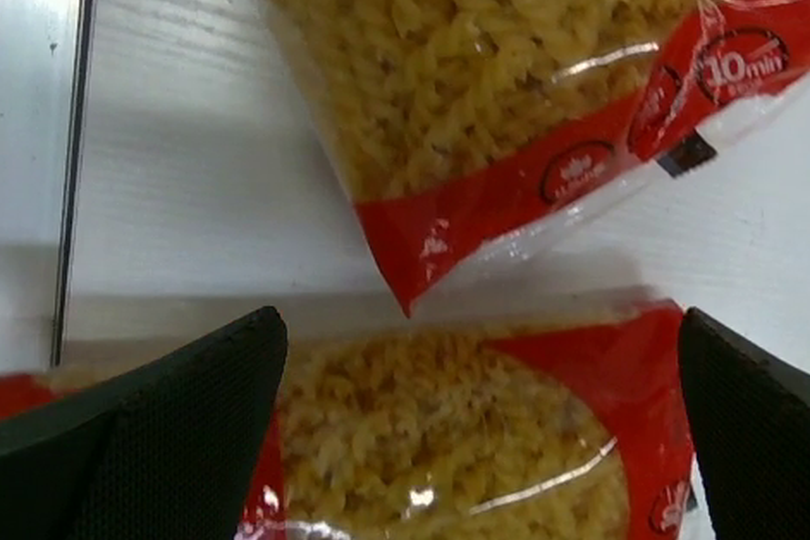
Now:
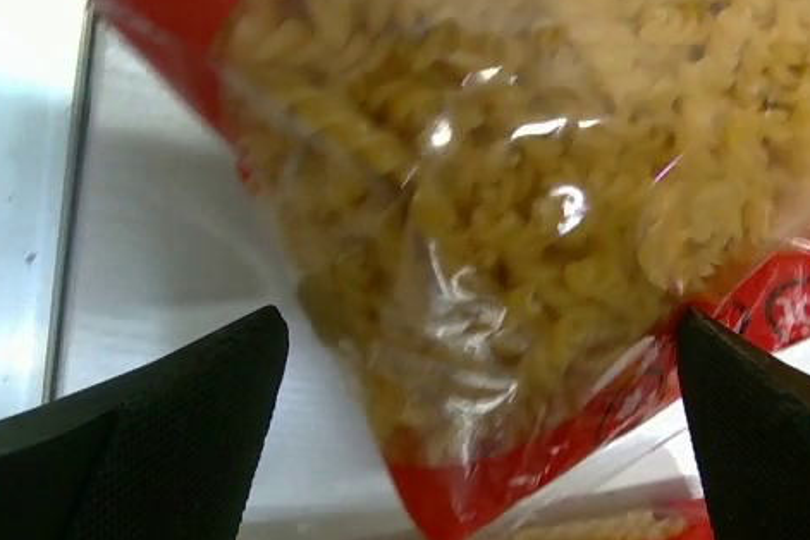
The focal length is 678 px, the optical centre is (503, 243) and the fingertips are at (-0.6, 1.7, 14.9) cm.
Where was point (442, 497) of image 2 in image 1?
[406, 239]
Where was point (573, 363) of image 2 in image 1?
[515, 95]
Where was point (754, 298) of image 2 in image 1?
[684, 69]
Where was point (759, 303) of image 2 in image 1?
[690, 74]
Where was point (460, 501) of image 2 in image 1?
[424, 237]
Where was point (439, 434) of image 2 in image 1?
[399, 170]
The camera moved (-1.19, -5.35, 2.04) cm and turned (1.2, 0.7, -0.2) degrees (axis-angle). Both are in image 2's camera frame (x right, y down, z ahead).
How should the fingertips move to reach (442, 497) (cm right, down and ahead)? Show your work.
Match in image 1: (406, 239)
Lens distortion: small
Corrected for the turn = (406, 239) rotated by (-1.2, -0.7, 0.2) degrees = (398, 253)
Shift in y = 253 - 497 = -244 px
Pixels from centre = 253 - 243 = 10 px
Depth = (focal length * move down - pixels from centre * move ahead) / shift = (678 * (-5.35) - 10 * 2.04) / (-244) = (-3627.3 - 20.4) / (-244) = -3647.7 / (-244) = 14.9 cm
Right of the camera = (x - centre x) * depth / focal length = (442 - 503) * 14.9 / 678 = -1.3 cm
Down from the camera = (y - centre y) * depth / focal length = (497 - 243) * 14.9 / 678 = 5.6 cm
Offset = (right, down, depth) - fingertips = (-1.3, 5.6, 14.9) - (-0.6, 1.7, 14.9) = (-0.7, 3.9, 0.0) cm
Would closing now pinch that exact spot? no
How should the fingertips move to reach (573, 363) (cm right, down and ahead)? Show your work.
Match in image 1: (515, 95)
Lens distortion: small
Corrected for the turn = (515, 95) rotated by (-1.2, -0.7, 0.2) degrees = (507, 110)
Shift in y = 110 - 363 = -253 px
Pixels from centre = 110 - 243 = -133 px
Depth = (focal length * move down - pixels from centre * move ahead) / shift = (678 * (-5.35) - (-133) * 2.04) / (-253) = (-3627.3 - (-271.32)) / (-253) = -3355.98 / (-253) = 13.3 cm
Right of the camera = (x - centre x) * depth / focal length = (573 - 503) * 13.3 / 678 = 1.4 cm
Down from the camera = (y - centre y) * depth / focal length = (363 - 243) * 13.3 / 678 = 2.4 cm
Offset = (right, down, depth) - fingertips = (1.4, 2.4, 13.3) - (-0.6, 1.7, 14.9) = (2.0, 0.7, -1.6) cm
Would closing now pinch that exact spot? yes
